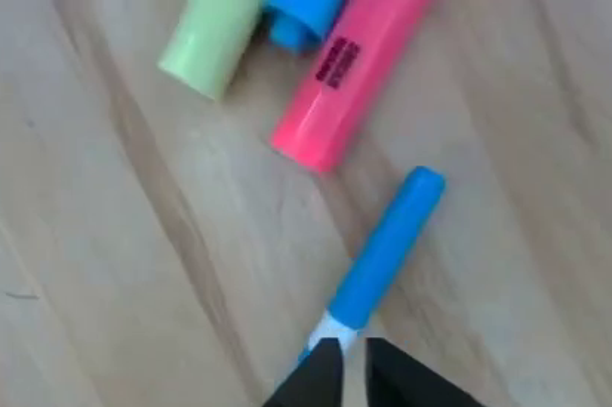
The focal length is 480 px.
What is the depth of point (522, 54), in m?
0.128
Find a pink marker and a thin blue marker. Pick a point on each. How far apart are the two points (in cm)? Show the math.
Pink marker: at (375, 28), depth ≈ 11.9 cm
Thin blue marker: at (375, 268), depth ≈ 13.0 cm
Gap in the image plane ≈ 6.0 cm
Depth gap = 13.0 - 11.9 = 1.1 cm
Distance = √(gap in the image plane² + depth gap²) = √(6.0² + 1.1²) = 6.1 cm
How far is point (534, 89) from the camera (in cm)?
12.9
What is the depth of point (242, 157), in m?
0.141
